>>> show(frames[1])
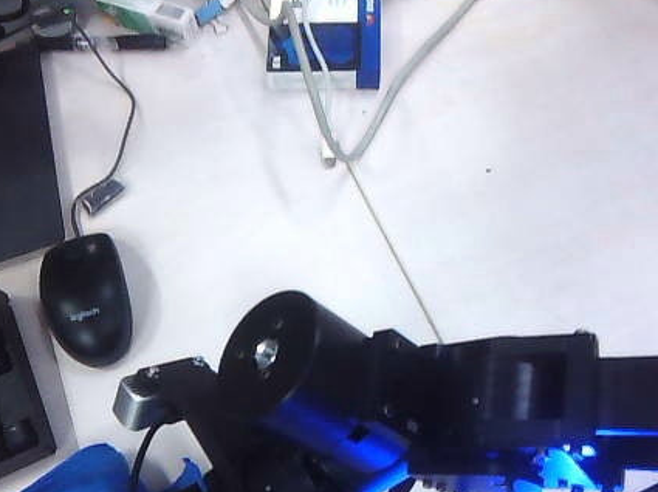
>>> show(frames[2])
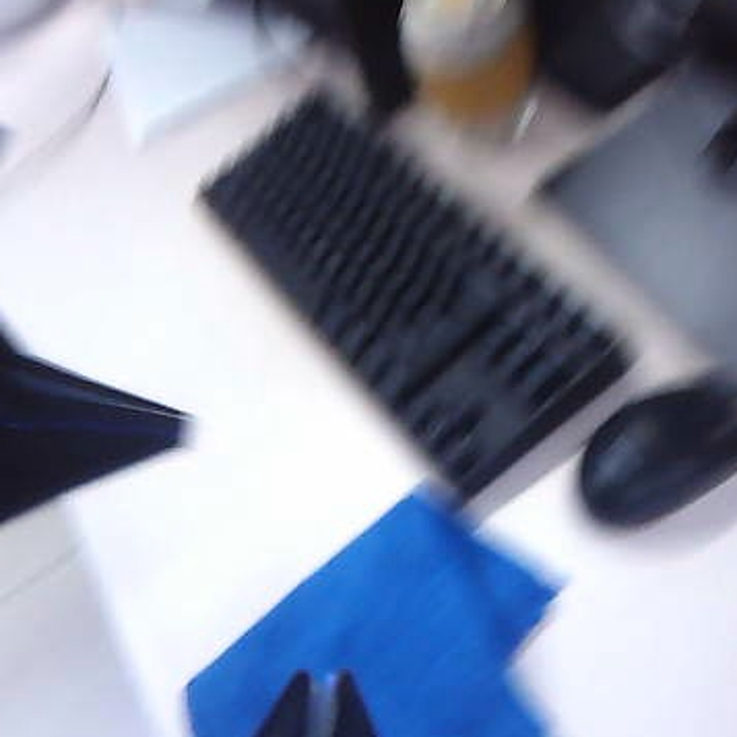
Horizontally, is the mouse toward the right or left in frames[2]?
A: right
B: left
A
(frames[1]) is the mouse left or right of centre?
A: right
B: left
B
